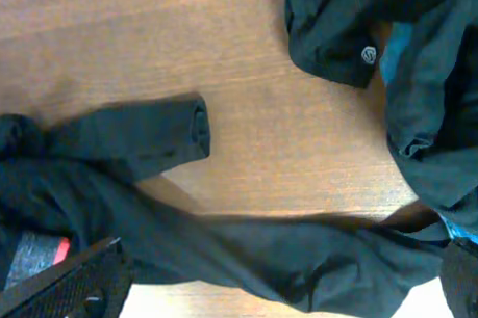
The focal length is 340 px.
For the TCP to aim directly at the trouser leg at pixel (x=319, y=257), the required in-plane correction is 1 inch right and 8 inches down.
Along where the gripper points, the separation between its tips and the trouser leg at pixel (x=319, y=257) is 8 inches.
